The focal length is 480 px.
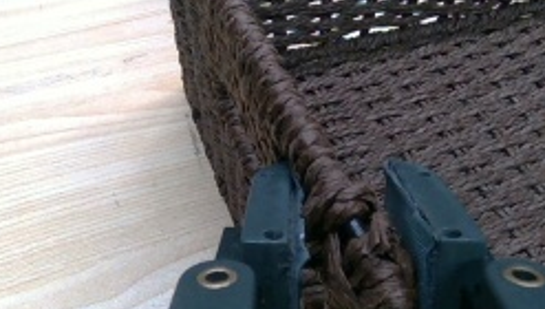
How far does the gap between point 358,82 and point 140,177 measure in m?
0.123

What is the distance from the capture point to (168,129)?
255 millimetres

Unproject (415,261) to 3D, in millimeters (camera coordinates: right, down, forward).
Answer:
(25, 18, 80)

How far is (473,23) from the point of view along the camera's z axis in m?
0.286

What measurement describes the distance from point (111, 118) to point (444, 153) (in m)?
0.173

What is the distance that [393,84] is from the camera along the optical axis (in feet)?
0.838

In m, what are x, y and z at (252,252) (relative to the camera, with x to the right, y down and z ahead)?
(-0.003, 0.015, 0.075)

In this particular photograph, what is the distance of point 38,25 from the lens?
30.8 cm

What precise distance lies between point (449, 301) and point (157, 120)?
0.682 ft

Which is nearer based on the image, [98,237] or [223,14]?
[223,14]

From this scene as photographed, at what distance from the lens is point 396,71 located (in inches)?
10.31

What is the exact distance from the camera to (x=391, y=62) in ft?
0.871

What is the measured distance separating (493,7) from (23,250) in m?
0.286

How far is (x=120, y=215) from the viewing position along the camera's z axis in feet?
0.731

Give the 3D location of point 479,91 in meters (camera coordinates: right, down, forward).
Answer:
(0.111, -0.034, 0.252)

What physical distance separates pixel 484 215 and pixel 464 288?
142 millimetres

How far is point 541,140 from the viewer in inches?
9.10

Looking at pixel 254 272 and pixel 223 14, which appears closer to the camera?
pixel 254 272

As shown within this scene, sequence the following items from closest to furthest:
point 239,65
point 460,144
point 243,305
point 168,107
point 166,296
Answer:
point 243,305
point 239,65
point 166,296
point 460,144
point 168,107

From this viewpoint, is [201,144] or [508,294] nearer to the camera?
[508,294]

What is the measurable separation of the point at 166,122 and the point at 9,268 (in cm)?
10.0

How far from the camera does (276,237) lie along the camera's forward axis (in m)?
0.077

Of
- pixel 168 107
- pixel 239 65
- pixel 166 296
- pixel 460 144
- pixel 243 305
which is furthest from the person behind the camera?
pixel 168 107
